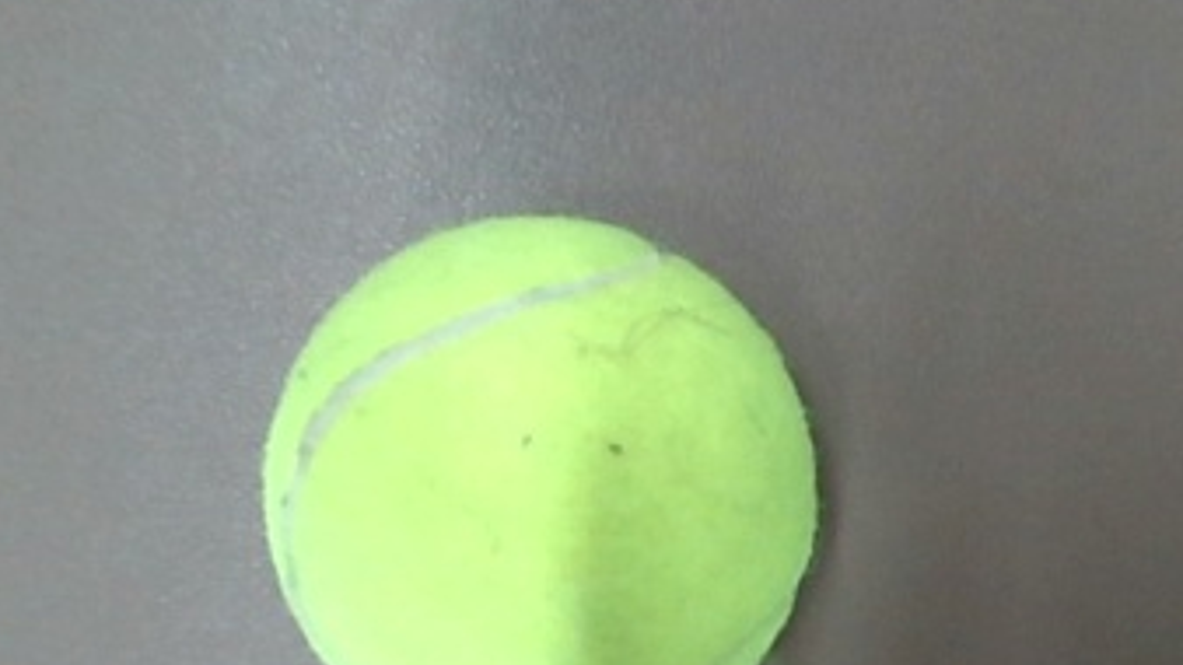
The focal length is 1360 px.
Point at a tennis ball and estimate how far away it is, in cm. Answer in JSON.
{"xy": [540, 474], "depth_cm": 14.1}
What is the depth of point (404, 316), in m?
0.147
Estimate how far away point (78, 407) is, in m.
0.194
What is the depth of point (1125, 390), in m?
0.198
